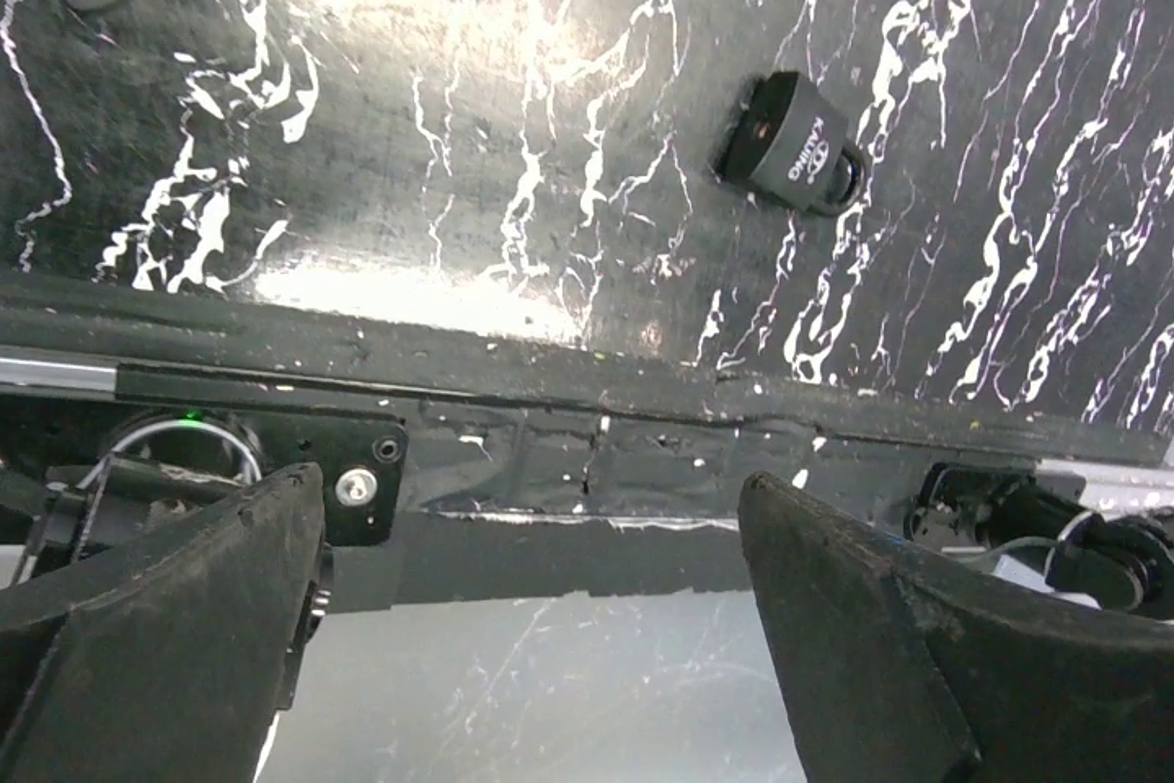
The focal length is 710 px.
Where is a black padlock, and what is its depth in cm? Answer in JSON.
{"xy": [793, 159], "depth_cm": 35.1}
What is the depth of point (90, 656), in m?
0.07
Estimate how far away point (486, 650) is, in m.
0.43
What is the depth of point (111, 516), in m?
0.19
